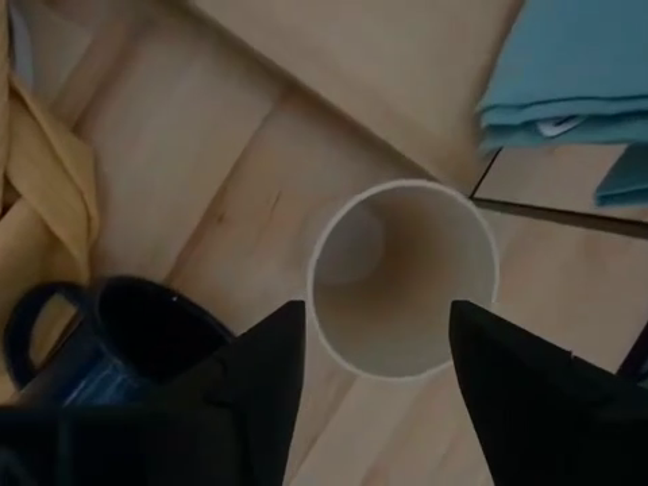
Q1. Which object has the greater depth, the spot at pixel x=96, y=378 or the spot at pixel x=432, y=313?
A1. The spot at pixel x=432, y=313

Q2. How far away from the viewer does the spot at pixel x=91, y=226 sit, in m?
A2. Around 0.235 metres

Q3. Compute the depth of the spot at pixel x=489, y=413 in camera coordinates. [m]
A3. Around 0.082 metres

